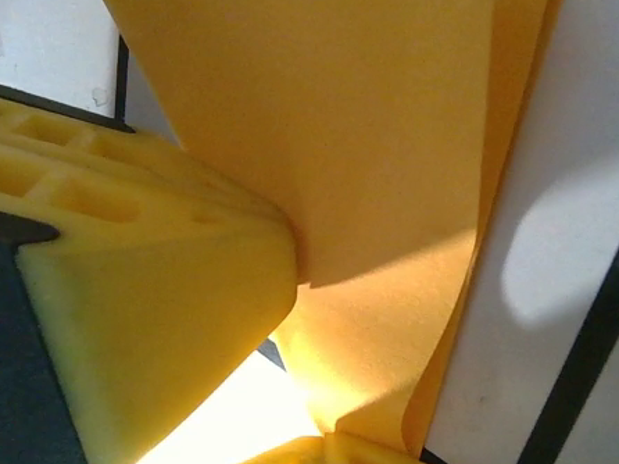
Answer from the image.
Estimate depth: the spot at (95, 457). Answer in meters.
0.068 meters from the camera.
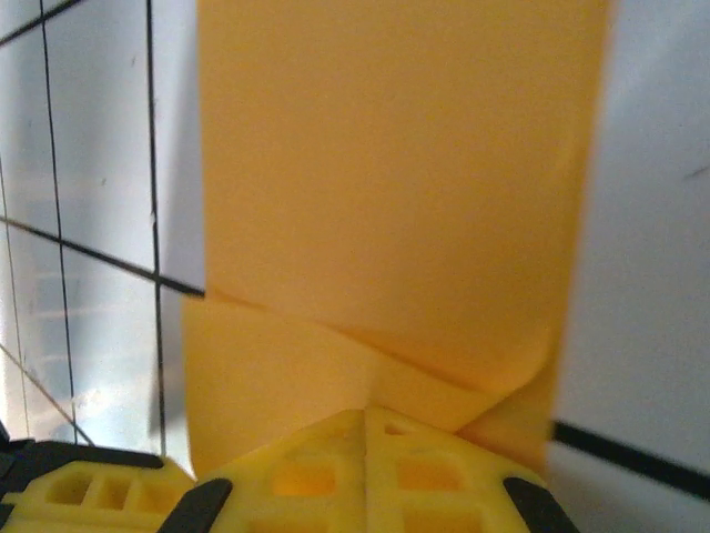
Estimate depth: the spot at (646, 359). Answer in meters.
0.061 meters from the camera.
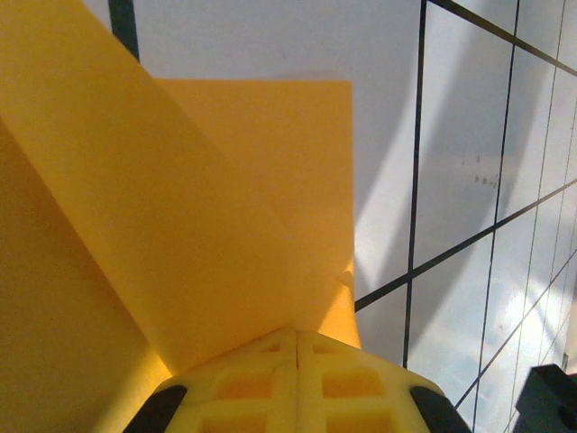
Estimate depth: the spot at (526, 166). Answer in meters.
0.233 meters from the camera.
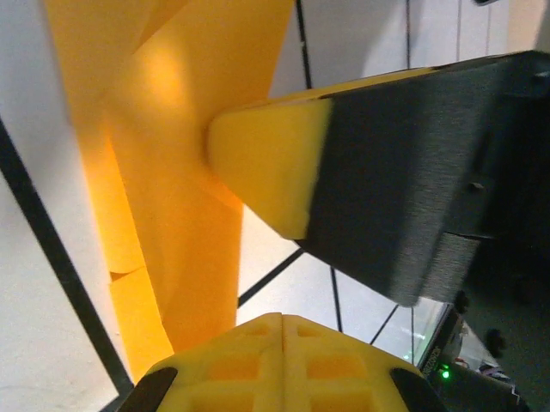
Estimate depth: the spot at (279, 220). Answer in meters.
0.081 meters from the camera.
